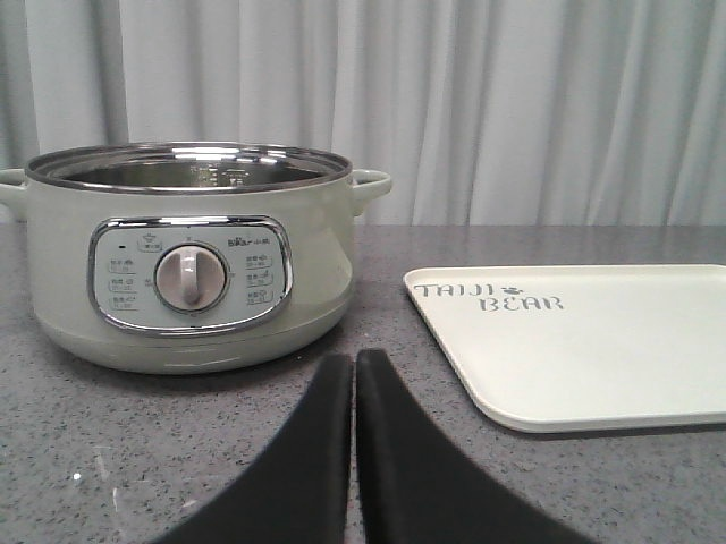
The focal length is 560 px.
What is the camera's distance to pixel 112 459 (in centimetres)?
30.4

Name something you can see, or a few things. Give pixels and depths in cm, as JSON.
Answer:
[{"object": "pot", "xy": [194, 266], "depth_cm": 32.6}, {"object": "tray", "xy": [590, 341], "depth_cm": 44.8}]

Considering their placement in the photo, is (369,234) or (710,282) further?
(369,234)

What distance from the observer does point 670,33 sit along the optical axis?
784 millimetres

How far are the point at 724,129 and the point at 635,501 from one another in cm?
76.2

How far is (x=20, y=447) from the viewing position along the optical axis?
12.33 inches

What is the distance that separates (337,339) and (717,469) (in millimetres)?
258

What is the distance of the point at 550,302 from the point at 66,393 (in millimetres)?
408

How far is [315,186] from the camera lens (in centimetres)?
37.3

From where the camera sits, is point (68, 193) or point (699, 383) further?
point (699, 383)

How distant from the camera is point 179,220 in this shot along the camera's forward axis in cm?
32.9

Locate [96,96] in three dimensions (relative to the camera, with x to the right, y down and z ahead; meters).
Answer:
(-0.331, -0.198, 0.736)

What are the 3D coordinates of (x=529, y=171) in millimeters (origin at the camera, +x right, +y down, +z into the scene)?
(256, -110, 806)

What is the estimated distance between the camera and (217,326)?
0.34m

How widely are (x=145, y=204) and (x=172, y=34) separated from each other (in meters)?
0.48

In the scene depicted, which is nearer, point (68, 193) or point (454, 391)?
point (68, 193)

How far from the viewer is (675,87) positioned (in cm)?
80.8

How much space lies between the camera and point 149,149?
51.2 cm
